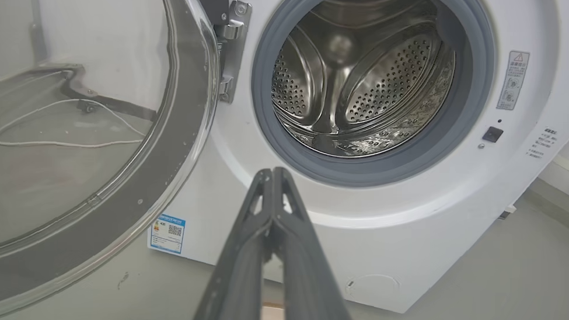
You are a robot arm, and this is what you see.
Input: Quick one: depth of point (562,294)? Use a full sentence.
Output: The depth of point (562,294) is 938 millimetres.
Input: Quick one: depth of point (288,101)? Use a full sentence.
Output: The depth of point (288,101) is 830 millimetres.
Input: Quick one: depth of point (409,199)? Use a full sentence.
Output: The depth of point (409,199) is 515 millimetres.
